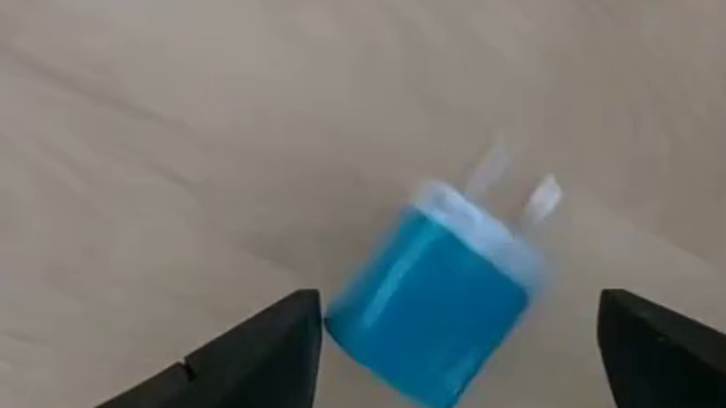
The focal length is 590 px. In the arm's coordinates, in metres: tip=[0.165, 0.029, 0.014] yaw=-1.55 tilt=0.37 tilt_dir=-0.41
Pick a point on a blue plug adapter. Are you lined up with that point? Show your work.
Blue plug adapter: at (432, 306)
Where the gripper would land: (458, 310)
Gap right in the image: about -0.005 m
Gap up in the image: about 0.000 m
Image right, in the arm's axes = (cos(yaw), sin(yaw)) = (cos(-1.55), sin(-1.55)) = (0.021, -1.000)
Image up, in the arm's axes = (-sin(yaw), cos(yaw)) = (1.000, 0.021)
Move = gap right * image right + gap up * image up = -0.005 * (0.021, -1.000) + 0.000 * (1.000, 0.021) = (0.000, 0.005) m
New position = tip + move = (0.165, 0.029) + (0.000, 0.005) = (0.165, 0.034) m
Distance to move = sqrt(0.000^2 + 0.005^2) = 0.005 m
Lined up (within 0.02 m)? 0.005 < 0.02, so yes
